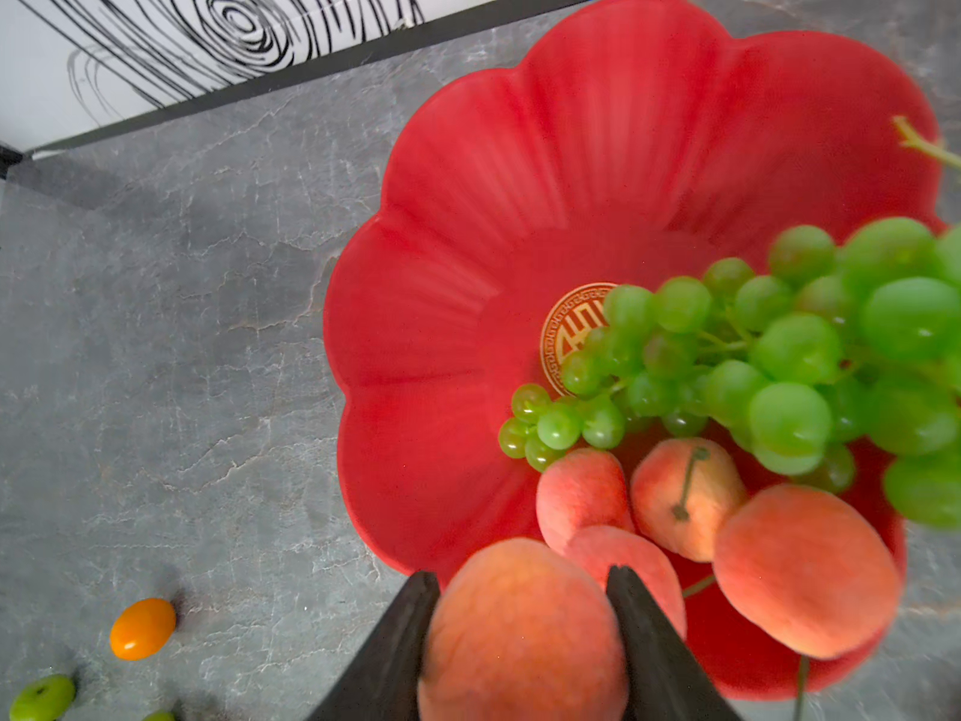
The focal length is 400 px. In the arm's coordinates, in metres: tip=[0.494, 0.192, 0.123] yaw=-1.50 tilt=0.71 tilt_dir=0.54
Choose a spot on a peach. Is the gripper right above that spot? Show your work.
Peach: pixel (522, 629)
Where the gripper would land: (515, 589)
Offset right in the image: about 0.010 m
Offset up in the image: about 0.002 m
Image right, in the arm's axes = (cos(yaw), sin(yaw)) = (cos(-1.50), sin(-1.50)) = (0.071, -0.997)
Image up, in the arm's axes = (-sin(yaw), cos(yaw)) = (0.997, 0.071)
Move = offset right * image right + offset up * image up = 0.010 * (0.071, -0.997) + 0.002 * (0.997, 0.071) = (0.003, -0.010) m
New position = tip + move = (0.494, 0.192) + (0.003, -0.010) = (0.497, 0.182) m
Distance to move = sqrt(0.003^2 + (-0.010)^2) = 0.010 m
Lined up (within 0.02 m)? 0.010 < 0.02, so yes
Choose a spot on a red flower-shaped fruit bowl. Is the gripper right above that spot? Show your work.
Red flower-shaped fruit bowl: pixel (519, 187)
Where the gripper would land: (515, 589)
Offset right in the image: about -0.032 m
Offset up in the image: about 0.150 m
Image right, in the arm's axes = (cos(yaw), sin(yaw)) = (cos(-1.50), sin(-1.50)) = (0.071, -0.997)
Image up, in the arm's axes = (-sin(yaw), cos(yaw)) = (0.997, 0.071)
Move = offset right * image right + offset up * image up = -0.032 * (0.071, -0.997) + 0.150 * (0.997, 0.071) = (0.147, 0.043) m
New position = tip + move = (0.494, 0.192) + (0.147, 0.043) = (0.641, 0.235) m
Distance to move = sqrt(0.147^2 + 0.043^2) = 0.153 m
Lined up (within 0.02 m)? 0.153 >= 0.02, so no
